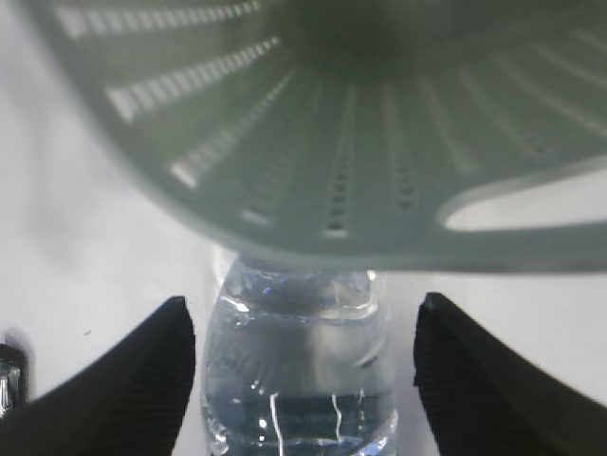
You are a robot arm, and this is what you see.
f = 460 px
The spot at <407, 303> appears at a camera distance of 16.5 cm.
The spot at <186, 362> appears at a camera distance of 11.1 cm.
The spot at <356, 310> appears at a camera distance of 16.5 cm.
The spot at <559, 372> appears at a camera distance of 16.7 cm.
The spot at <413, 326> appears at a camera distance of 16.7 cm.
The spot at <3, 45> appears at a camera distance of 15.0 cm.
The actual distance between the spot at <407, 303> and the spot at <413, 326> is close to 0.9 cm.
